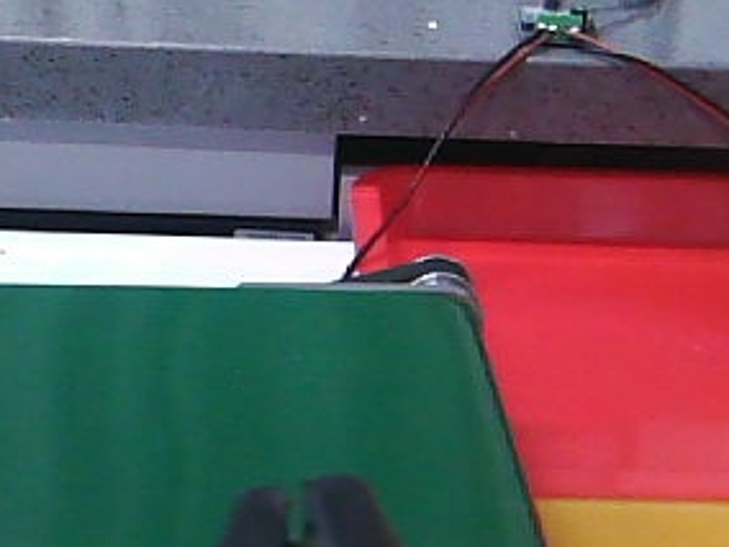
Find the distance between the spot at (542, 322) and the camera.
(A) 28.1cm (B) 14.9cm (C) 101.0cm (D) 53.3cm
D
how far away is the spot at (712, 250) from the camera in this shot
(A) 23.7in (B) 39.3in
A
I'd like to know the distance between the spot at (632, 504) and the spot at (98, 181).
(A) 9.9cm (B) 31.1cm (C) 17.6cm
B
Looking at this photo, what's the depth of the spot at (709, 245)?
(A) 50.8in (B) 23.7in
B
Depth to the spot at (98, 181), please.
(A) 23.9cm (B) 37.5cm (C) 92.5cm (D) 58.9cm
D
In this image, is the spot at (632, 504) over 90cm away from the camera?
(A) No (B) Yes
A
